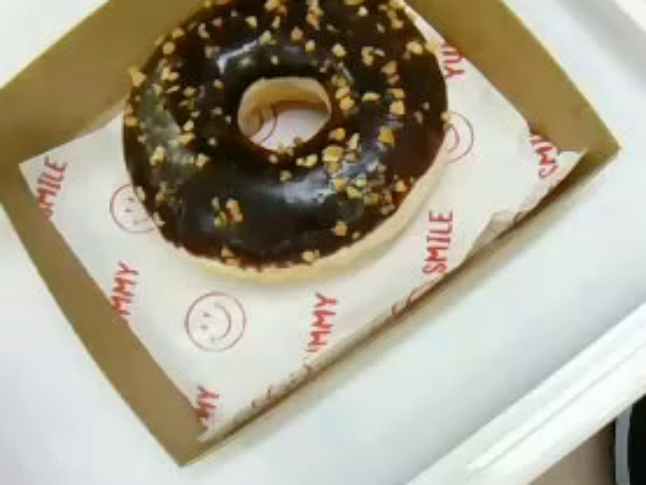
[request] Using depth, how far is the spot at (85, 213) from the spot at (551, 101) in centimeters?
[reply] 14.6
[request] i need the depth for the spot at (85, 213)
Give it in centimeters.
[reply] 26.1
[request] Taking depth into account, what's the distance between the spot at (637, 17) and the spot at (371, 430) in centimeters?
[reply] 14.8
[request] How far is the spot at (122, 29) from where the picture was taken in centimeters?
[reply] 25.9
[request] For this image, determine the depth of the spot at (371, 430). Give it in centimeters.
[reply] 23.5
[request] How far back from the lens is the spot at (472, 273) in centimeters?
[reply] 24.1
